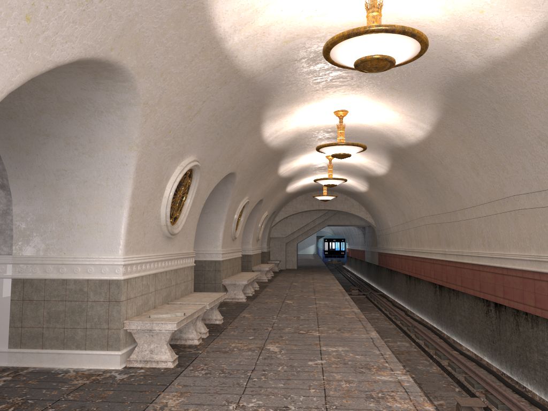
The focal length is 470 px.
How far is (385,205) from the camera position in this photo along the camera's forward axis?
18470mm

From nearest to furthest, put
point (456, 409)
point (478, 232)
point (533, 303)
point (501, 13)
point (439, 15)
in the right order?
point (501, 13), point (439, 15), point (456, 409), point (533, 303), point (478, 232)

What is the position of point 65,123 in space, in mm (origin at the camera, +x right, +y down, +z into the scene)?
(-2140, -838, 4872)

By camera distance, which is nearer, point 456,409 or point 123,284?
point 123,284

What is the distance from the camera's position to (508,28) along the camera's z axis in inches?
196

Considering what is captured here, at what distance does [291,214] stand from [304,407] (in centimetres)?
1983

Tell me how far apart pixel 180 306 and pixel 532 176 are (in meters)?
5.39

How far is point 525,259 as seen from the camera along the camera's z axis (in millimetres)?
7646

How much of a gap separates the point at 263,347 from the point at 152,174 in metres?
2.68

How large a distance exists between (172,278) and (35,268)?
2.23m

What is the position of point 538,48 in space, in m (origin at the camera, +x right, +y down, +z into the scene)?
(2.78, -1.65, 4.99)

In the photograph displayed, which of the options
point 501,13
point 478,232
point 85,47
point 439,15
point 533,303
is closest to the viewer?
point 85,47

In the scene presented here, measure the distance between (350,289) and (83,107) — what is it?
21.1 m

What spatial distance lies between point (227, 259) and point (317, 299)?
8.09 ft

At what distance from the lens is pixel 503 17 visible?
4.87 m

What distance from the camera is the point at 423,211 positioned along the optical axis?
13653mm

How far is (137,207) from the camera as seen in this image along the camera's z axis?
5.57 meters

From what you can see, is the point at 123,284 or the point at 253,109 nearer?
the point at 123,284

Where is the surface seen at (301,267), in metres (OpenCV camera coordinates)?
(1.60, 3.60, 27.63)

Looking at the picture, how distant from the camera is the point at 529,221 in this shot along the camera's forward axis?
743 centimetres

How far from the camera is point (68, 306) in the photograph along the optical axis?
531cm

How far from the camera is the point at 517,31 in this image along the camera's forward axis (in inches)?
195

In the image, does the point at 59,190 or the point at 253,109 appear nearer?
the point at 59,190
